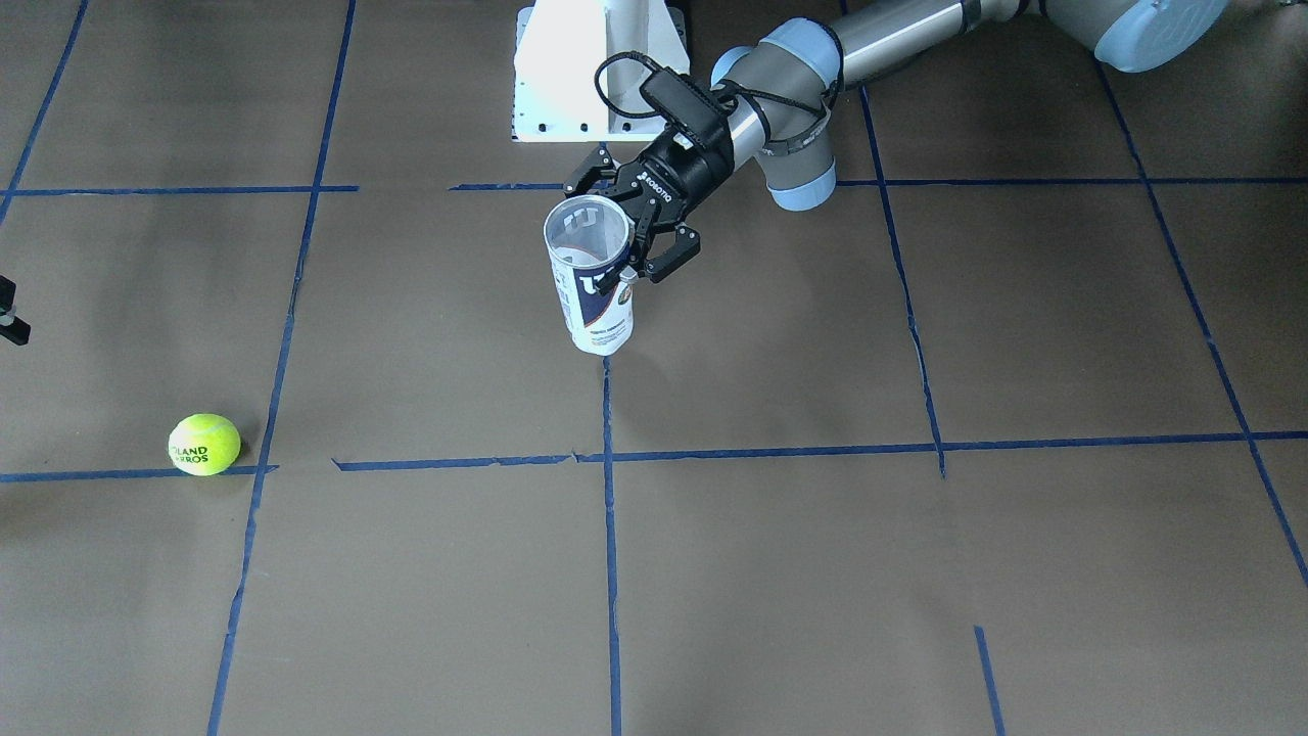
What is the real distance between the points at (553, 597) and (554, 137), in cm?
63.7
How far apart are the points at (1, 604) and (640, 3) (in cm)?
101.2
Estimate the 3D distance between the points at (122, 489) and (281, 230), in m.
0.367
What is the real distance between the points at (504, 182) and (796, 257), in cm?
42.2
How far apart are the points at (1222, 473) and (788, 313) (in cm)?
56.0
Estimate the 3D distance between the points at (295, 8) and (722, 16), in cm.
67.5
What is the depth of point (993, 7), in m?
0.817
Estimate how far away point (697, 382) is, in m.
0.878
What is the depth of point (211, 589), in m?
0.754
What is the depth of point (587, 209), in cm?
67.1
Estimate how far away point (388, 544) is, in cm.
78.3
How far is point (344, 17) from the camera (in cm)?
110.2
